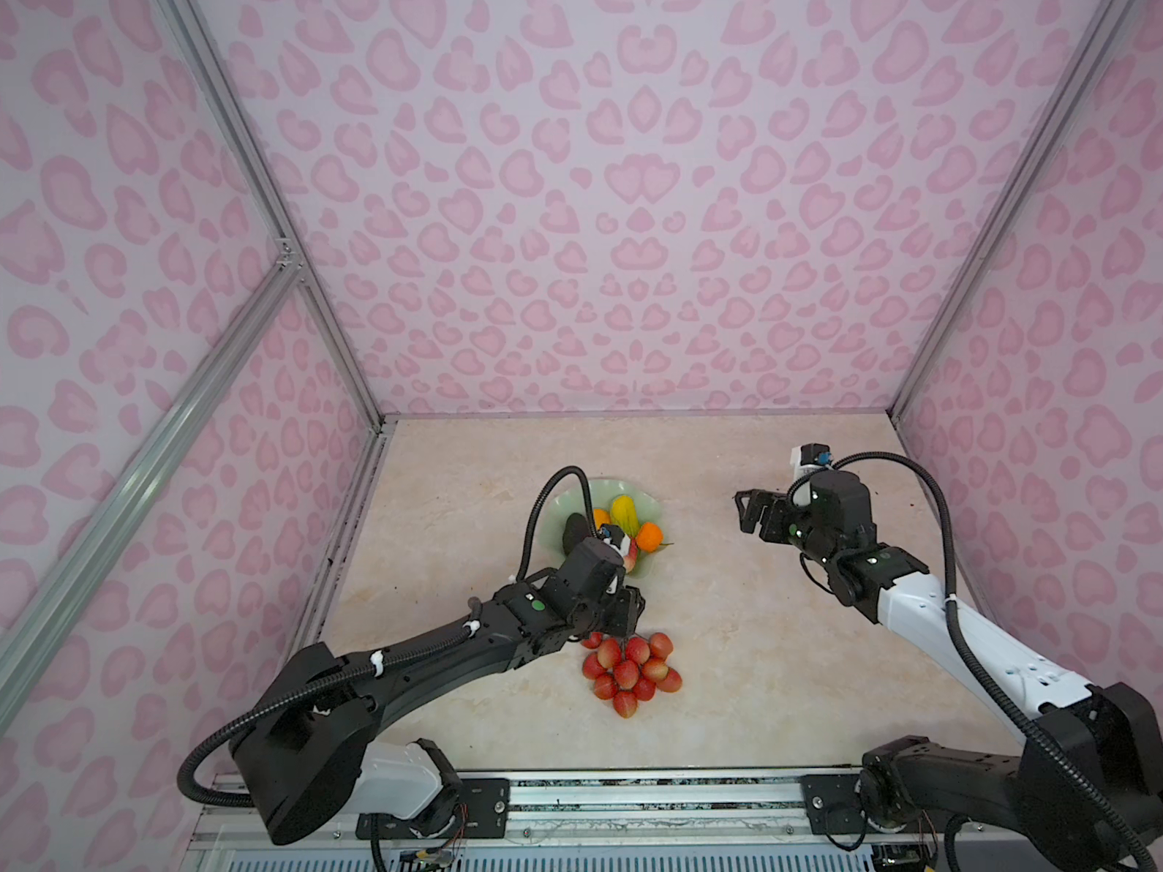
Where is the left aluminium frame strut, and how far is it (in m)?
(283, 271), 0.909 m
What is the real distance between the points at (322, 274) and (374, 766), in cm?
84.8
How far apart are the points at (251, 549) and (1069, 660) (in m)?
1.277
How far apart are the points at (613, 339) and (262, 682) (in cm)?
86.8
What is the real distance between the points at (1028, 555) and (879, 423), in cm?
40.6
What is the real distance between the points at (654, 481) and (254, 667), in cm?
75.7
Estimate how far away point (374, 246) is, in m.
0.968
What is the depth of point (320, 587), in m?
1.017
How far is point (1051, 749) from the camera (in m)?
0.382
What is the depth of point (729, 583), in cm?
96.9
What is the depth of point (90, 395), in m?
0.603
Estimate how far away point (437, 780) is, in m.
0.624
